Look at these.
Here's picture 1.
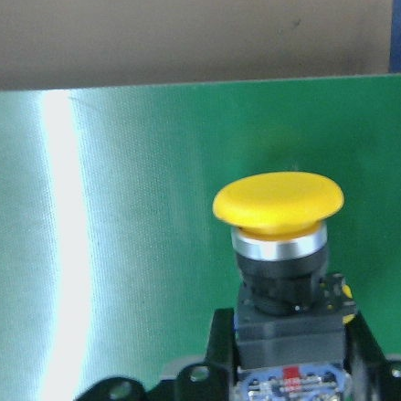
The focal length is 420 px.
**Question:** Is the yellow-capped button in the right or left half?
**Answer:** Right.

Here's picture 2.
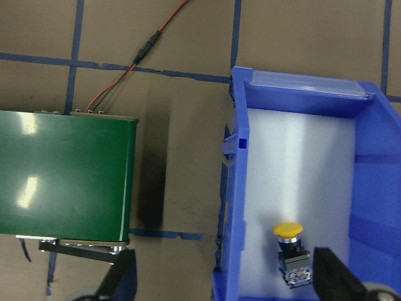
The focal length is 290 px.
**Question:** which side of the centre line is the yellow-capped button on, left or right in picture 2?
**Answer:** Right.

